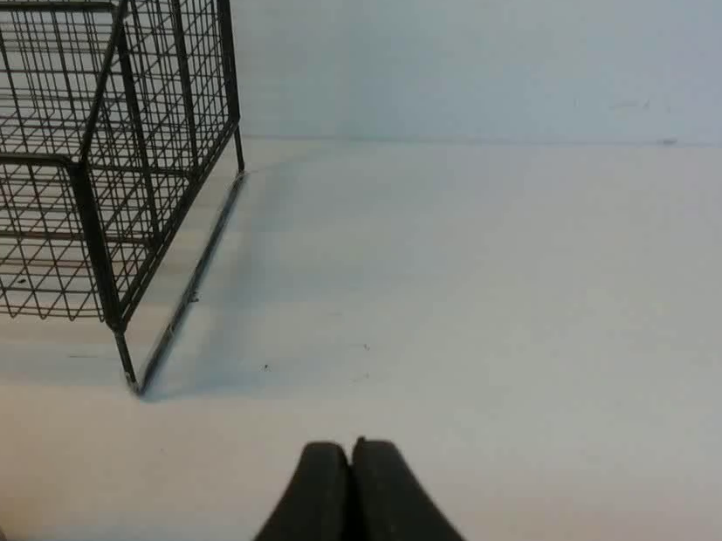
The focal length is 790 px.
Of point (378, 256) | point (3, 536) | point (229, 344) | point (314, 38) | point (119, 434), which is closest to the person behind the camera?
point (3, 536)

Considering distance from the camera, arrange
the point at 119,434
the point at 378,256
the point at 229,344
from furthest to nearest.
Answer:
the point at 378,256
the point at 229,344
the point at 119,434

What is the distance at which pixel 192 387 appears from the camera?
0.383 metres

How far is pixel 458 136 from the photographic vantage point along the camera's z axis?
2.019ft

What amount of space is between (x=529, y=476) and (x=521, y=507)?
0.67 inches

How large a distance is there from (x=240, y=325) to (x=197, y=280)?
0.055 meters

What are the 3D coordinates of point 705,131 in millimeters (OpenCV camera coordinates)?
(252, -102, 599)

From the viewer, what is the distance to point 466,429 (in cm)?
34.9

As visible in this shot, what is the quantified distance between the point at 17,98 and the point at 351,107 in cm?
26.5

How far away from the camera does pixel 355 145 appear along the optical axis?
2.023 ft

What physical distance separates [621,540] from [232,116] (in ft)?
1.242

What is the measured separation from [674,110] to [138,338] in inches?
16.47

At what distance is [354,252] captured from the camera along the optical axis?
48.3 centimetres

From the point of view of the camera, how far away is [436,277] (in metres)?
0.456

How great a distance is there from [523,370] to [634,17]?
12.07 inches

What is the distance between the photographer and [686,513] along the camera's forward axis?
0.990ft

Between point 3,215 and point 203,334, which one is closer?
point 203,334

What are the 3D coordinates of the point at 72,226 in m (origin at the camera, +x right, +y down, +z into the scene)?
(-0.190, -0.029, 0.516)

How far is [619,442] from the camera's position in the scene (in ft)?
1.099

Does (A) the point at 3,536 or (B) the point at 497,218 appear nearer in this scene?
(A) the point at 3,536

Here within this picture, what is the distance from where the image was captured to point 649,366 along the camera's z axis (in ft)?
1.230

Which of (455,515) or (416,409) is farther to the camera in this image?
(416,409)

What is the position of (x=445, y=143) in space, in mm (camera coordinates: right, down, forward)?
(65, -97, 613)
